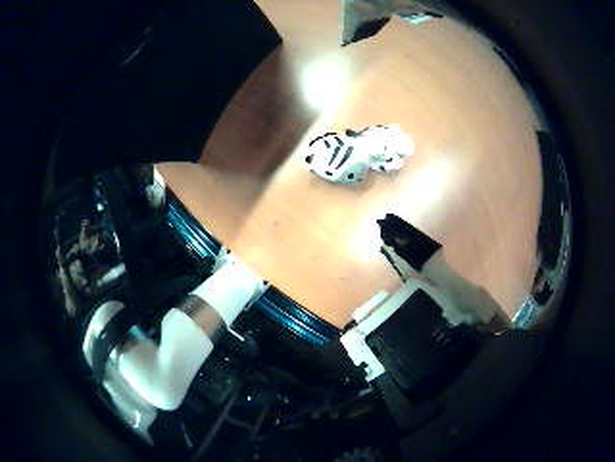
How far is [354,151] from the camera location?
124 mm

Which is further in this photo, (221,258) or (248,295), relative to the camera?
(221,258)

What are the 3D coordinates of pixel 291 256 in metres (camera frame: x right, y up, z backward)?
(-0.024, -0.050, -0.233)

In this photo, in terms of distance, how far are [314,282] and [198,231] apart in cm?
32.5

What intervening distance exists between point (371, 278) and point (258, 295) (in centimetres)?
26.0

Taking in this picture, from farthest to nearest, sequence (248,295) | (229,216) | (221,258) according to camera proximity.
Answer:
(221,258), (248,295), (229,216)

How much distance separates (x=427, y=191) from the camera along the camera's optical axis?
0.515 ft

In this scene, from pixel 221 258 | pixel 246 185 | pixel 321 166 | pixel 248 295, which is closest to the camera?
pixel 321 166

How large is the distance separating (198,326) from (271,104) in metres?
0.350

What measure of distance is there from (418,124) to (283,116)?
0.608ft

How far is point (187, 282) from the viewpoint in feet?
0.909

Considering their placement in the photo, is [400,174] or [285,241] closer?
[400,174]

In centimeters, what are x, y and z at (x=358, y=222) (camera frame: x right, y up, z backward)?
(7.2, 0.6, -19.2)

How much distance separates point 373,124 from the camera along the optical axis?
0.493 ft

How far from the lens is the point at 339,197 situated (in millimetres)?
189

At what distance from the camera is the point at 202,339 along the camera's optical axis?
0.502ft

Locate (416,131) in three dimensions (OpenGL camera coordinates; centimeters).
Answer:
(14.5, 12.5, -13.8)

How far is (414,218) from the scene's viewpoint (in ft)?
0.564

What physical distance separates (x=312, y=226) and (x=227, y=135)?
203mm

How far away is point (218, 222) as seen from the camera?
24.9 cm

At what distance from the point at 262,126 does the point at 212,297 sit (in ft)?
0.958

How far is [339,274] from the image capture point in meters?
0.223

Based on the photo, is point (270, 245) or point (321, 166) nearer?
point (321, 166)
